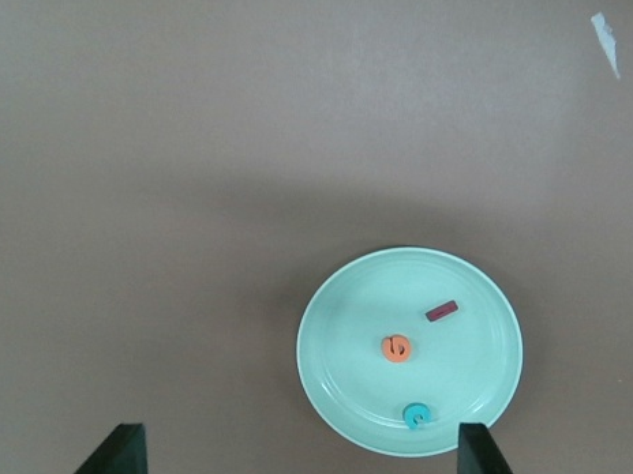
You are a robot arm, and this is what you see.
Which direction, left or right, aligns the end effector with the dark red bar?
Right.
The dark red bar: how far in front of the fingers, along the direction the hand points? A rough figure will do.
31 centimeters.
